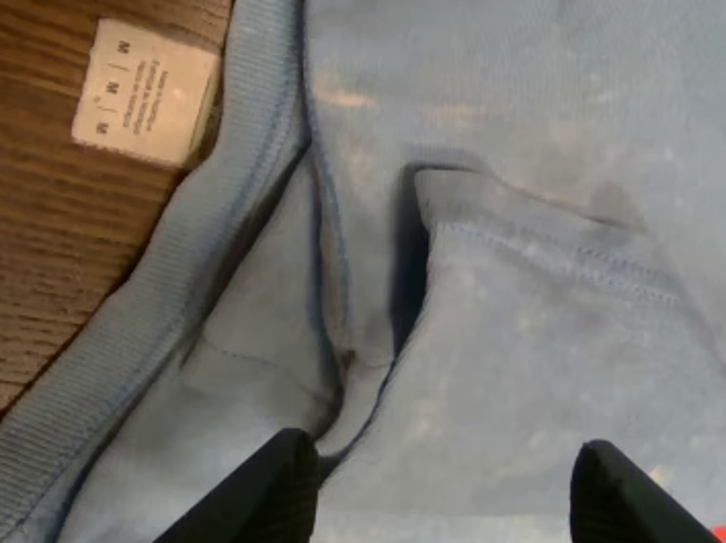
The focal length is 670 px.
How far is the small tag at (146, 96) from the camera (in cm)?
14.2
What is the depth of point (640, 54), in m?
0.18
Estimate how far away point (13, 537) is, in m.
0.15
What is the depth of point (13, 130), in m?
0.13
